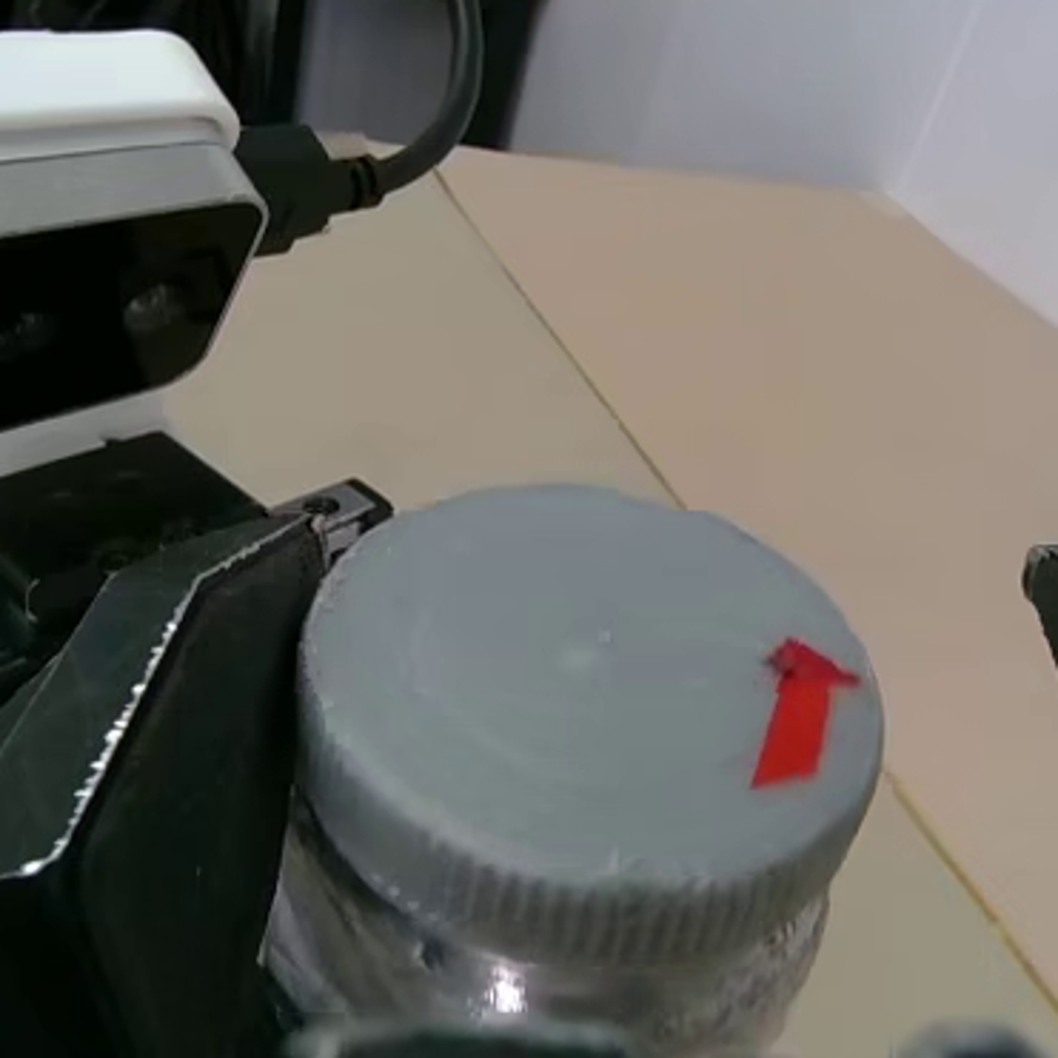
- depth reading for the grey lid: 3 in
